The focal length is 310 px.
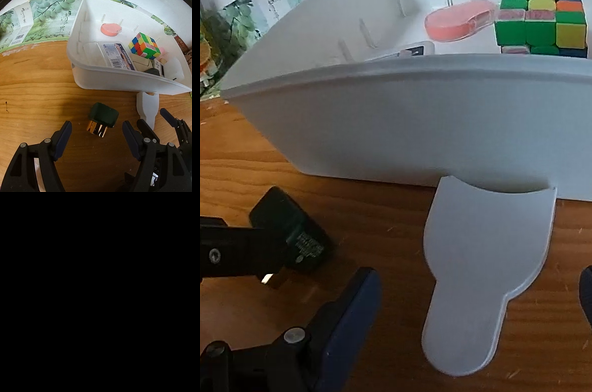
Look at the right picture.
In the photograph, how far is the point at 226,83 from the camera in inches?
6.21

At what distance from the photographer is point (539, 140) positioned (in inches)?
4.14

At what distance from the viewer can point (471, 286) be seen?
0.116 m

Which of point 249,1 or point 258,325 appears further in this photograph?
point 249,1

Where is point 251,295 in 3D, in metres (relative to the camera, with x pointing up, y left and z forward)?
(-0.062, 0.098, 0.179)

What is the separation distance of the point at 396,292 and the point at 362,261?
0.088ft

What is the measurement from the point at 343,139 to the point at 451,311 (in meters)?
0.093

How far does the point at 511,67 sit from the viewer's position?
8.1 centimetres

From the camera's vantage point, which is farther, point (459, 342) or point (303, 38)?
point (303, 38)

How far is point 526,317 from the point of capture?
0.389 ft

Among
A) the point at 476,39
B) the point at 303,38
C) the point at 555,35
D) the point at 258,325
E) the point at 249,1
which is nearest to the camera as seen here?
the point at 555,35

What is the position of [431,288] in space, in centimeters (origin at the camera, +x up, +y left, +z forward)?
(-4.4, -1.6, 14.3)

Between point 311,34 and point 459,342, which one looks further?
point 311,34

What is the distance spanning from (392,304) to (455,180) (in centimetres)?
6.7

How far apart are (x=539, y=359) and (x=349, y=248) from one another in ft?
0.366

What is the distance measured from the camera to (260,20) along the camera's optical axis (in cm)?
39.2

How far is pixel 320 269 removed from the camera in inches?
6.71

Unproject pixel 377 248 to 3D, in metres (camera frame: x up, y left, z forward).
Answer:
(-0.028, 0.011, 0.165)

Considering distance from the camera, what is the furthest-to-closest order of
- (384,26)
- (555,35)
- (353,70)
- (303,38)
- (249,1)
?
(249,1), (384,26), (303,38), (555,35), (353,70)

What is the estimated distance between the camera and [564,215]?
13.6 centimetres

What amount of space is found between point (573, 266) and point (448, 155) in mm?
77

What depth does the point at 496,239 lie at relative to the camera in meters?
0.121

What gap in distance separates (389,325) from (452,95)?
10.6 cm
